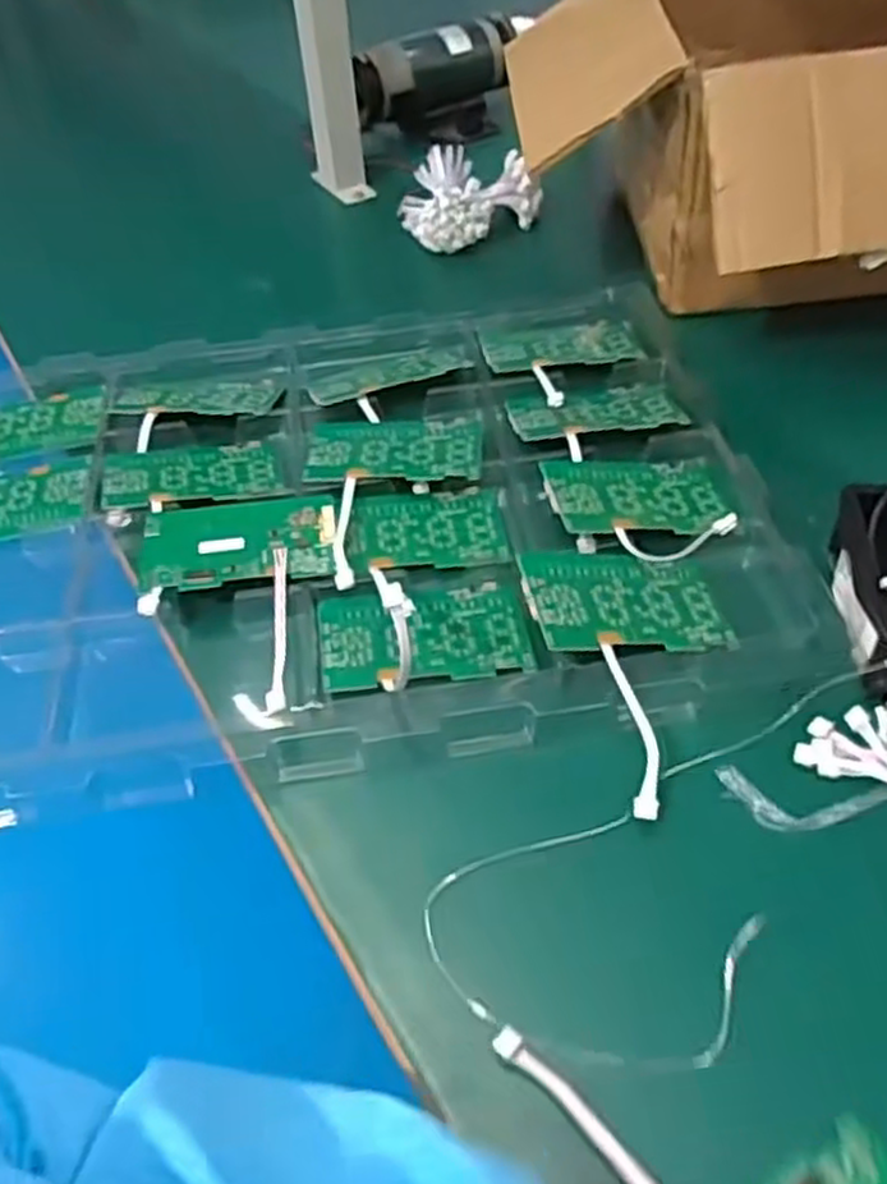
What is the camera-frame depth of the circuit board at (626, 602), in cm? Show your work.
Opposite edges: (526, 602), (716, 603)
Real size across the view ~ 12.2 cm
Apparent size = sqrt((716 - 526)**2 + (603 - 602)**2) = 190 px
Focal length ~ 900 px
Distance from the camera = focal length * real size / apparent size = 900 * 12.2 / 190 = 57.8 cm
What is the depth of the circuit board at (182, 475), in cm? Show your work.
Opposite edges: (101, 483), (283, 466)
Real size across the view ~ 14.2 cm
Apparent size = sqrt((283 - 101)**2 + (483 - 466)**2) = 183 px
Distance from the camera = focal length * real size / apparent size = 900 * 14.2 / 183 = 69.8 cm
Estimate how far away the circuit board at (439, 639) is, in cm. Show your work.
Opposite edges: (318, 648), (530, 621)
Real size across the view ~ 13.7 cm
Apparent size = sqrt((530 - 318)**2 + (648 - 621)**2) = 214 px
Distance from the camera = focal length * real size / apparent size = 900 * 13.7 / 214 = 57.6 cm
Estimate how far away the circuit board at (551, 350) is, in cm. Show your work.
Opposite edges: (482, 353), (636, 337)
Real size across the view ~ 13.7 cm
Apparent size = sqrt((636 - 482)**2 + (353 - 337)**2) = 155 px
Distance from the camera = focal length * real size / apparent size = 900 * 13.7 / 155 = 79.5 cm
